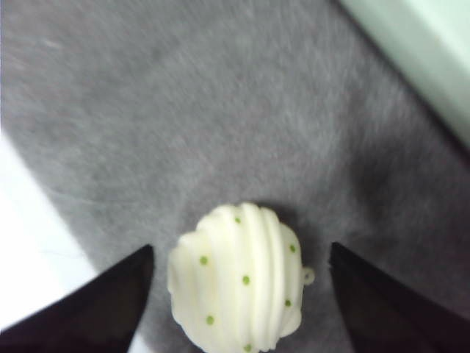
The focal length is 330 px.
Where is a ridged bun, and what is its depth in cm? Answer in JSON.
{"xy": [239, 275], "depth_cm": 11.4}
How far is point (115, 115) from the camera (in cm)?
15.3
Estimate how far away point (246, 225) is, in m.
0.124
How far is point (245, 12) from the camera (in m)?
0.156
